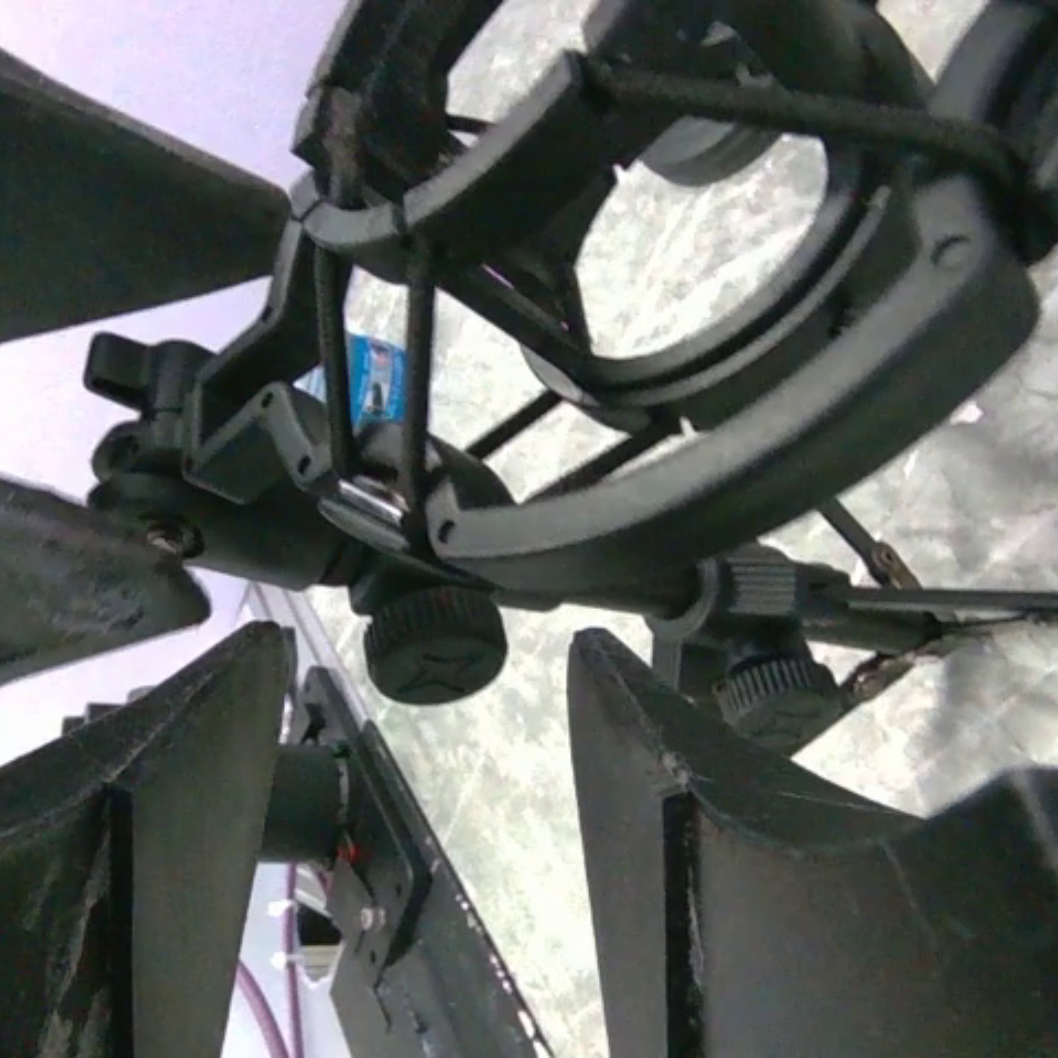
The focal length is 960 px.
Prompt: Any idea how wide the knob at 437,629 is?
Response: approx. 22 mm

